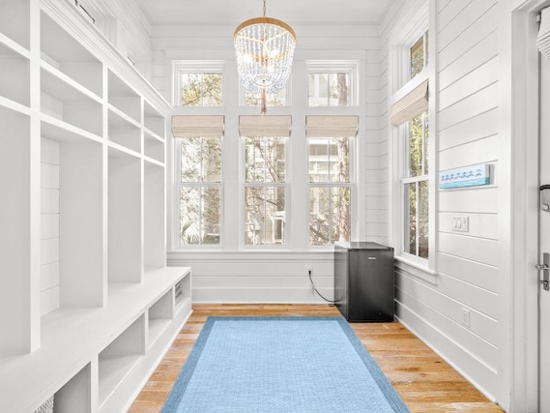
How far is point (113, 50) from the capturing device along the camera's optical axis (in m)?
2.38

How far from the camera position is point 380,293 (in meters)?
3.77

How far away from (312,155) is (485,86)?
7.52 feet

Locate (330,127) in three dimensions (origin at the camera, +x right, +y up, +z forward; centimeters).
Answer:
(63, 92, 441)

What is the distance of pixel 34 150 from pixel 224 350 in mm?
2046

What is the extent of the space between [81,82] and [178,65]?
229 centimetres

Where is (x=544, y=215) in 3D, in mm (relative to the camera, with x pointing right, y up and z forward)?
(1455, -47, 2093)

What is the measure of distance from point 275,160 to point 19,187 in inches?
124

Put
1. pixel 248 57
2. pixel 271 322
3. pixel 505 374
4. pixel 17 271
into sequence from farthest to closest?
pixel 271 322 → pixel 248 57 → pixel 505 374 → pixel 17 271

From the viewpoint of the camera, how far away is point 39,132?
1668mm

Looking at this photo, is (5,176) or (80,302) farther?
(80,302)

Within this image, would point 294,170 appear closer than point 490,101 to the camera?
No

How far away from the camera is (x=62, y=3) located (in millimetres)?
1793

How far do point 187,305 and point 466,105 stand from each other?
119 inches

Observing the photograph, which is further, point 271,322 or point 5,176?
point 271,322

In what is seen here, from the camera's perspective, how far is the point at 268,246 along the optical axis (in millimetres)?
4538

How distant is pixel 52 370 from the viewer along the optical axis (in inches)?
56.7

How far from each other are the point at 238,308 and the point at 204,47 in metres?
2.99

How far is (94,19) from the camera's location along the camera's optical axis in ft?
10.5

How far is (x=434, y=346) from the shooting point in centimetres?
308

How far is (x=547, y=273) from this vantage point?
2.07 m

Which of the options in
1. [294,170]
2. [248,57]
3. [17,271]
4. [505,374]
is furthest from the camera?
[294,170]

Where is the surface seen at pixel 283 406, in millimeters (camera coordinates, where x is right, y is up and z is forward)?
(49, -1148, 2184)
